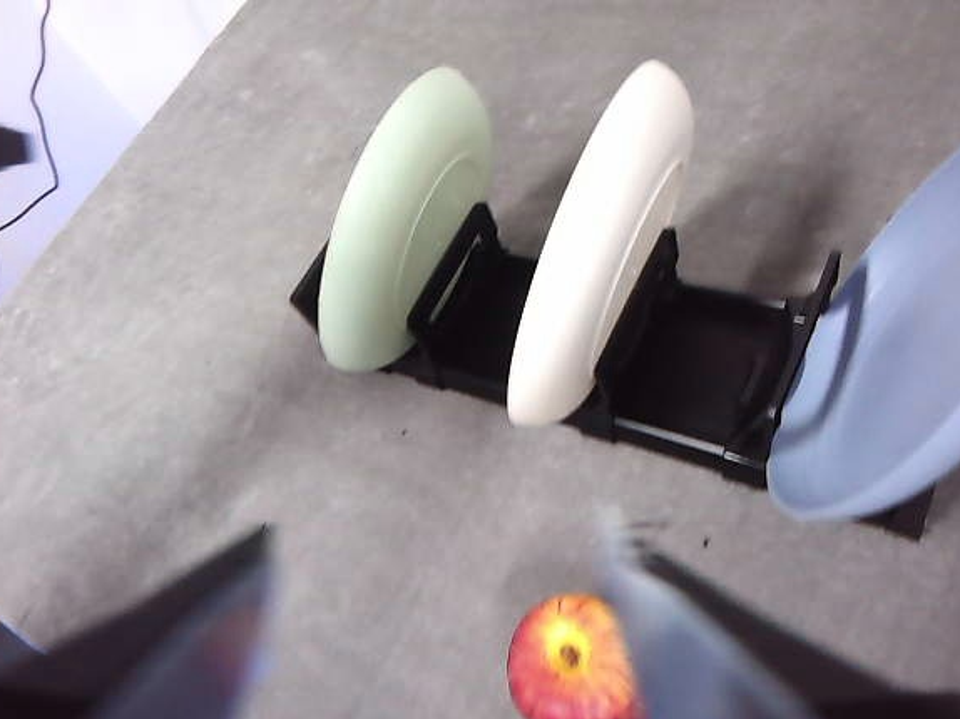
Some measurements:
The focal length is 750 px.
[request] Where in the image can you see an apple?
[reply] column 572, row 669
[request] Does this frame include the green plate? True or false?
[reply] true
